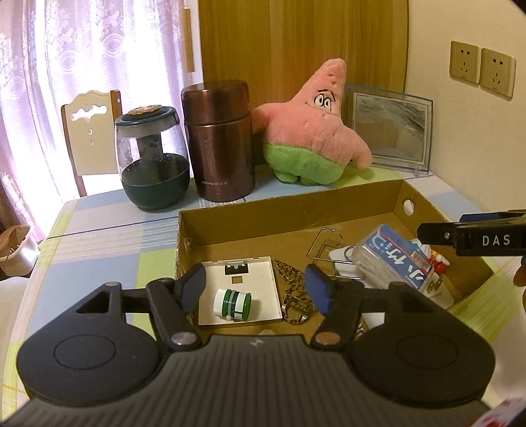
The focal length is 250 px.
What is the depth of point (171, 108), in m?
0.357
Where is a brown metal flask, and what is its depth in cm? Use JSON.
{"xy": [216, 108], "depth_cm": 34.0}
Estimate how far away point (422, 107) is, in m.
0.434
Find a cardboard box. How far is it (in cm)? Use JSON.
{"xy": [280, 229], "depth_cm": 33.9}
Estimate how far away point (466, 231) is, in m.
0.124
